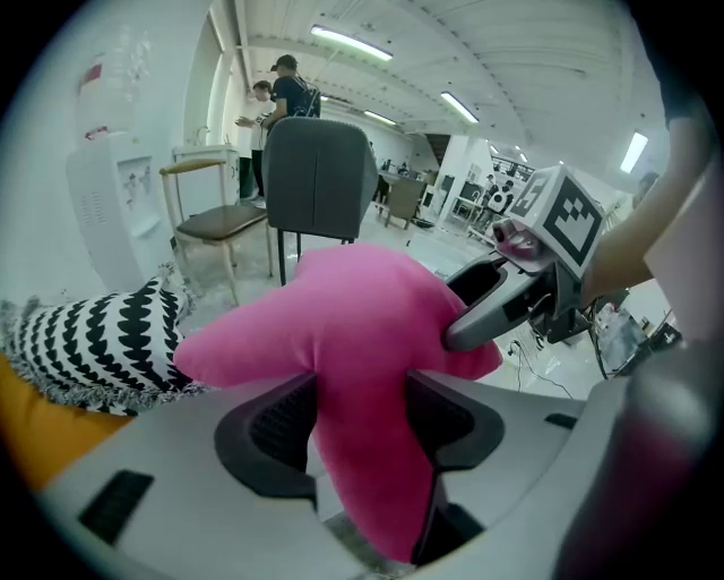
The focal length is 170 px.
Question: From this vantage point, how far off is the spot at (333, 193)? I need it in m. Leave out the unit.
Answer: 0.56

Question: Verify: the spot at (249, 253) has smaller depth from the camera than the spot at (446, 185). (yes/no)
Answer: yes

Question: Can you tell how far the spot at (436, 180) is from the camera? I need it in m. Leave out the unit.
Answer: 4.59

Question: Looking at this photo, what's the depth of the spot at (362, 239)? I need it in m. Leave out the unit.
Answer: 1.95

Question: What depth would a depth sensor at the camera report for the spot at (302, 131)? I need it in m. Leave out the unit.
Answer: 0.40

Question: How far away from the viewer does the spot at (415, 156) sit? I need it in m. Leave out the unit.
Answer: 4.83

